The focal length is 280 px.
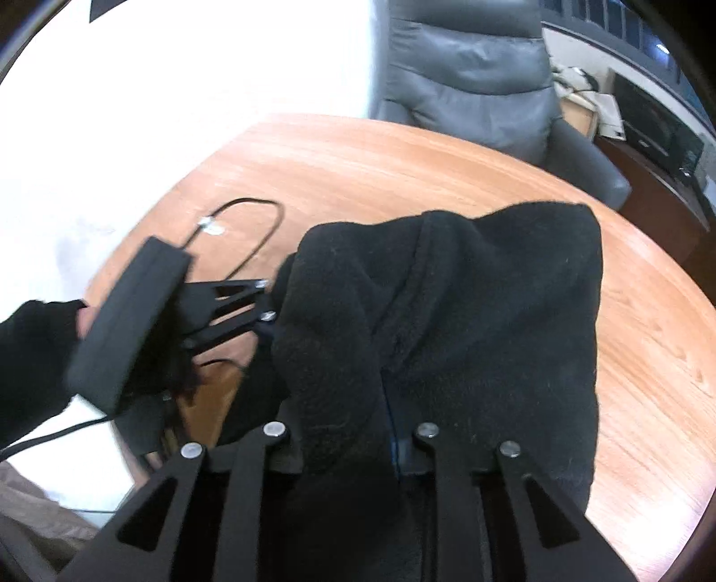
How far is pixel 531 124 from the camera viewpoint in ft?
2.06

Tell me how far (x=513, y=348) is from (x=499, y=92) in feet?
3.01

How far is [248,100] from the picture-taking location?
0.53 metres

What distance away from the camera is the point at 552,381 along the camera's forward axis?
14.3 centimetres

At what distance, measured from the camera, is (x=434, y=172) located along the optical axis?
0.34 m

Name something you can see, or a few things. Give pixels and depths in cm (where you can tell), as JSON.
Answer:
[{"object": "grey chair", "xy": [470, 76]}, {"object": "black cable", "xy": [243, 200]}, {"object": "table", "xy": [402, 169], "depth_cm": 35.2}, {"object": "fleece", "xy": [446, 335], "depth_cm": 15.8}]

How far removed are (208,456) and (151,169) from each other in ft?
2.17

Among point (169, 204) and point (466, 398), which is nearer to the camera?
point (466, 398)

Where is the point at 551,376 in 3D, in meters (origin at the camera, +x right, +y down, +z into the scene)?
(0.136, 0.051, 0.145)

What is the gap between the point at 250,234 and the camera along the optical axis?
344 mm

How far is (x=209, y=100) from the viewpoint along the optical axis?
1.505ft

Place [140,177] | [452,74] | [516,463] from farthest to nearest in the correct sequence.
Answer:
[452,74] > [140,177] > [516,463]

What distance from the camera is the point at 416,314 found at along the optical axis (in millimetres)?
161

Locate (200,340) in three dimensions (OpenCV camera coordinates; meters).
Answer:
(-0.089, 0.023, 0.144)

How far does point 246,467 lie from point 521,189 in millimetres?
406

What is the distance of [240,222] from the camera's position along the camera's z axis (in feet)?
1.19

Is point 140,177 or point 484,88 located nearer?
point 140,177

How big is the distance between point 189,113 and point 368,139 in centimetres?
43.4
